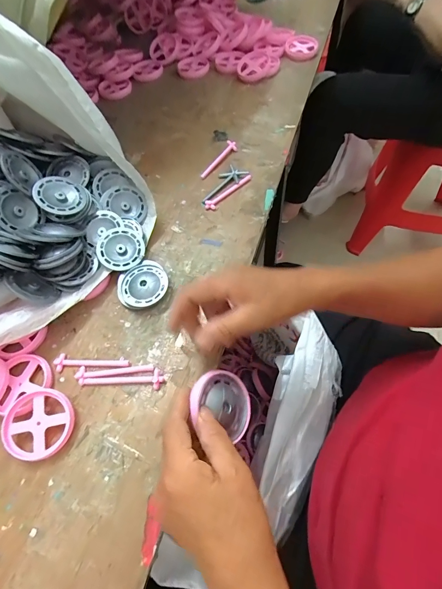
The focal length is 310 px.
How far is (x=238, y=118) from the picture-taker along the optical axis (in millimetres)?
556

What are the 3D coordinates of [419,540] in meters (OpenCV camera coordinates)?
(0.137, 0.170, 0.217)

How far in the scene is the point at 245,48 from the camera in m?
0.65

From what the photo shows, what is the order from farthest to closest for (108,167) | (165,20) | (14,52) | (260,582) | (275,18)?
(275,18), (165,20), (108,167), (14,52), (260,582)

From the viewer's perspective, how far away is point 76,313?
382 mm

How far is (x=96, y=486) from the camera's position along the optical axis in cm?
28.5

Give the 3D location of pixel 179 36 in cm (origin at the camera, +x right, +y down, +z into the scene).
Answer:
(-8.9, -54.7, 66.4)

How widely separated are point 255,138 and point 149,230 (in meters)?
0.24

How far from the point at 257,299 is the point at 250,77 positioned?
53.5 cm

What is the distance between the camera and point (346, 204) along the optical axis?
4.361 feet

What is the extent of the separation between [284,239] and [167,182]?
0.94m

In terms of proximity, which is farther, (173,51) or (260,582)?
(173,51)

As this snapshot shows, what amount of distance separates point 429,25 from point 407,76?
0.361ft

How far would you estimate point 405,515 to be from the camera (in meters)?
0.23

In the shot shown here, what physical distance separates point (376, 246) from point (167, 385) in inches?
45.24

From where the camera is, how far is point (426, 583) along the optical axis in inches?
7.88

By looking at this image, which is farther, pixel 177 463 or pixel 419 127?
pixel 419 127

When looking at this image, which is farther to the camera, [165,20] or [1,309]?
[165,20]

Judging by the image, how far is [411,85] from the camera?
784 millimetres

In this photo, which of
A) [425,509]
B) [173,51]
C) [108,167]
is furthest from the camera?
[173,51]

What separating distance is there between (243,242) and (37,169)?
0.28 metres

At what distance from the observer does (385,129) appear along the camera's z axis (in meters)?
0.85

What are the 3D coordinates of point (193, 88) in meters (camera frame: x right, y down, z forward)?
(-0.052, -0.395, 0.601)
